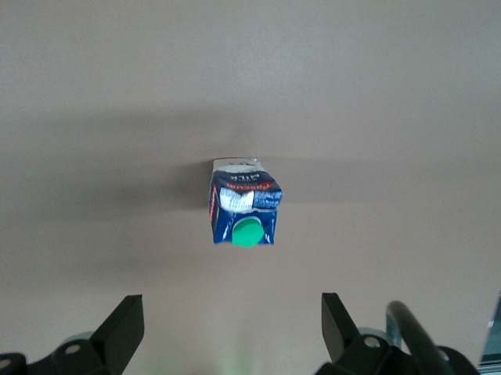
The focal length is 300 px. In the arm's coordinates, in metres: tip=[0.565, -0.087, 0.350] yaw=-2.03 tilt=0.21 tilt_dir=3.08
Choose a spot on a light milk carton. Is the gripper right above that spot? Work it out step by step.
Light milk carton: pixel (244, 206)
Where the gripper would land: (227, 203)
Gap right in the picture ≈ 0.017 m
Gap up in the picture ≈ -0.004 m
Picture right, in the arm's axes = (cos(yaw), sin(yaw)) = (cos(-2.03), sin(-2.03)) = (-0.443, -0.896)
Picture up, in the arm's axes = (-sin(yaw), cos(yaw)) = (0.896, -0.443)
Move = gap right × picture right + gap up × picture up = 0.017 × (-0.443, -0.896) + (-0.004) × (0.896, -0.443) = (-0.011, -0.013) m
Target = tip + move = (0.565, -0.087) + (-0.011, -0.013) = (0.554, -0.100) m
Distance to move = √((-0.011)² + (-0.013)²) = 0.017 m
Lined up (within 0.02 m)? 0.017 < 0.02, so yes
